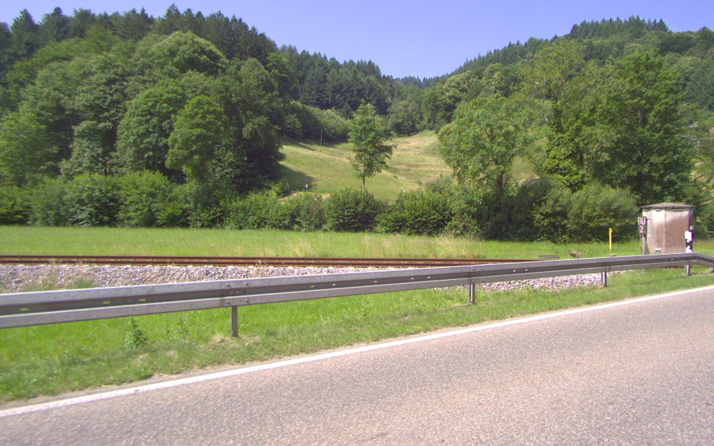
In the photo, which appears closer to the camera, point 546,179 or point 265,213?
point 546,179

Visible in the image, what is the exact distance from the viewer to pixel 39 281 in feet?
36.4

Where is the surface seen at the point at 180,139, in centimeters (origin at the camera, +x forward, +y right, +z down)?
(4263, -1850, -845)

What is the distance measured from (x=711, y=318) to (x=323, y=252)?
13.1 m

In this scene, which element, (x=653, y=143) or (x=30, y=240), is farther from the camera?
(x=653, y=143)

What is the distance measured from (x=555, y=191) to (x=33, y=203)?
52.9 meters

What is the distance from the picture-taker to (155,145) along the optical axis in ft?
245

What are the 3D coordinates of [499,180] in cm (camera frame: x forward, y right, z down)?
(3621, 1283, -364)

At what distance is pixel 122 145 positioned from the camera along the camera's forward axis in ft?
245

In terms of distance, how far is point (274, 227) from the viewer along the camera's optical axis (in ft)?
115

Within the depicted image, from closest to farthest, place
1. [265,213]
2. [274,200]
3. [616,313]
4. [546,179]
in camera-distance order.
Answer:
[616,313], [546,179], [265,213], [274,200]

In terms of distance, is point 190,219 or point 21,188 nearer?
point 190,219

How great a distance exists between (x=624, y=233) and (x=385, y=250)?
2385 centimetres

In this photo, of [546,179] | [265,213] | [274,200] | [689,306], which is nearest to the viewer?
[689,306]

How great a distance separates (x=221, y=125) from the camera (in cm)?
4531

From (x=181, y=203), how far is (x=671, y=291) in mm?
44303

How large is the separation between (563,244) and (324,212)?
74.6 feet

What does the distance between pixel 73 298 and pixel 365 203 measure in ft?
105

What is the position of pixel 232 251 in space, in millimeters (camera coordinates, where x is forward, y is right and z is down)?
(17294, -5287, 1152)

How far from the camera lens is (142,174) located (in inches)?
1820

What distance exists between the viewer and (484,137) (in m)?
31.7

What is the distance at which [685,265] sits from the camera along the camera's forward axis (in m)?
11.8

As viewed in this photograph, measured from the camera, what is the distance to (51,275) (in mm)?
11182
